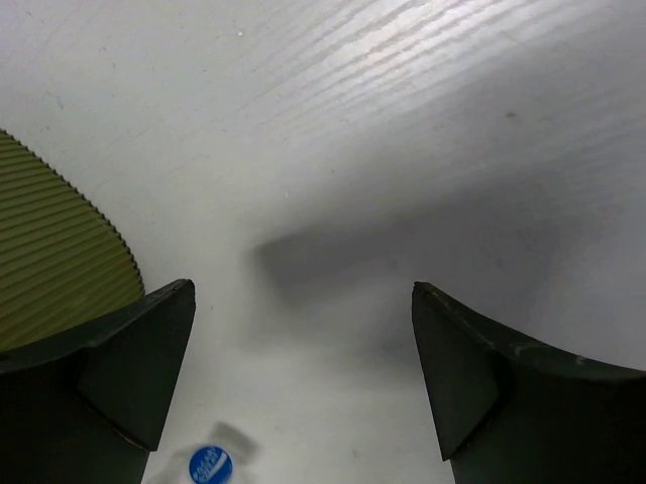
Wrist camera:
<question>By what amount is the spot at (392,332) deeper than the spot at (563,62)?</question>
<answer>About 6.0 cm</answer>
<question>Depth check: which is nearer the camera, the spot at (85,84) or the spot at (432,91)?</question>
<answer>The spot at (432,91)</answer>
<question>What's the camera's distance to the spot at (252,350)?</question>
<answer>About 21.6 cm</answer>
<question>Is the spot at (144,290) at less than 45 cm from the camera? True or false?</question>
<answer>True</answer>
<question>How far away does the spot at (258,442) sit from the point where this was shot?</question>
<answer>About 24.7 cm</answer>
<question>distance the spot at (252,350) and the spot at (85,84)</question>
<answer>About 15.6 cm</answer>
